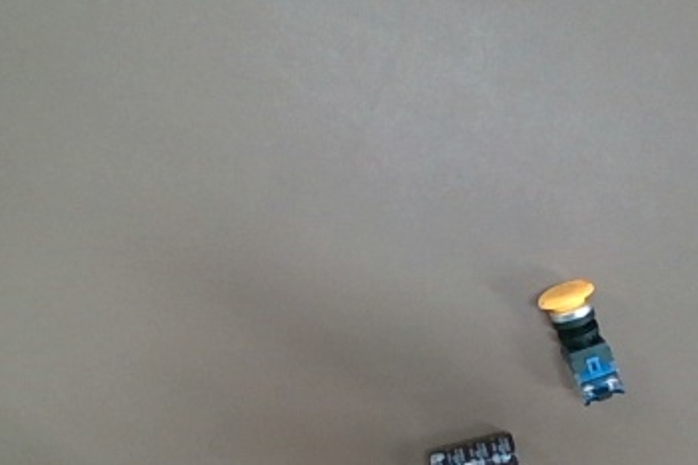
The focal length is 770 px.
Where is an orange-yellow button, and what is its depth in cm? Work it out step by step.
Position in the image: (569, 296)
Edge pixels: (538, 304), (593, 290)
Apparent span = sqrt((593 - 538)^2 + (304 - 290)^2) = 57 px
Real span ≈ 3.7 cm
Depth = focal length * real span / apparent span = 770 * 3.7 / 57 = 50.0 cm
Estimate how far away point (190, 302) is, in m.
0.563
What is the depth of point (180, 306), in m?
0.564
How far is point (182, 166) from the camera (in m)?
0.551
